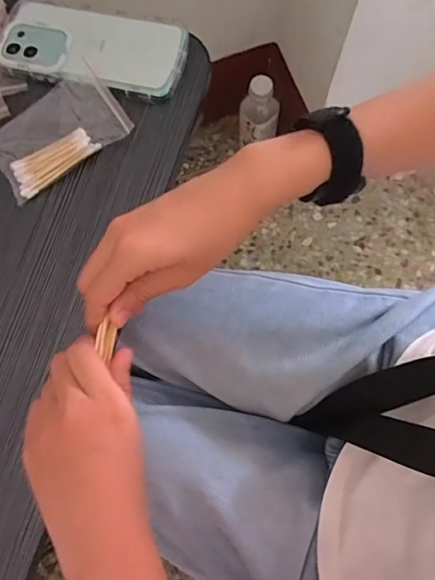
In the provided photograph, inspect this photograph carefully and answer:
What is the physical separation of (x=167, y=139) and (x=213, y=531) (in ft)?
1.12

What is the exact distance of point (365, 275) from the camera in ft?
2.93

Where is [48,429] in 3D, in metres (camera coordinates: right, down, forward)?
(-0.096, 0.080, 0.254)

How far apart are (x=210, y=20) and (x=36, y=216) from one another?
1.671ft

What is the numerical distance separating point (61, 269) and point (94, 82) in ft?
0.56

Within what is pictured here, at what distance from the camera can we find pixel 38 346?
369 mm

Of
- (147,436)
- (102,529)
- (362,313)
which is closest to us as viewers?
(102,529)

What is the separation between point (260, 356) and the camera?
40.0 cm

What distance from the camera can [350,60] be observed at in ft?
2.23

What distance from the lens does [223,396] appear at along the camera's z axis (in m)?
0.43

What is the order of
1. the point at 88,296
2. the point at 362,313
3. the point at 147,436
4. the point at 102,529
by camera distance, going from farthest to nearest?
the point at 362,313 > the point at 147,436 > the point at 88,296 > the point at 102,529

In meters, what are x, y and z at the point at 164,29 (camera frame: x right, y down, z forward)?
(-0.049, -0.231, 0.433)

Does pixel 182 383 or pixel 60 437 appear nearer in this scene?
pixel 60 437

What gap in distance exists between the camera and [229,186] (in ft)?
0.91

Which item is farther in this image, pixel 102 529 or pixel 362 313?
pixel 362 313

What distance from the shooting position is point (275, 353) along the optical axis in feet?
1.31

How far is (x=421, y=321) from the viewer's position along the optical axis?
40.8 centimetres

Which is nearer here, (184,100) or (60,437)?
(60,437)

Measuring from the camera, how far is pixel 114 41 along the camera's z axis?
1.423 ft

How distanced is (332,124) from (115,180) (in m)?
0.20

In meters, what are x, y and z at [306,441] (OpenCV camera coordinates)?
(0.086, 0.150, 0.446)

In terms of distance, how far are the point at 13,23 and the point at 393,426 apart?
477 mm

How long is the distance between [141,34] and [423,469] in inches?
16.82
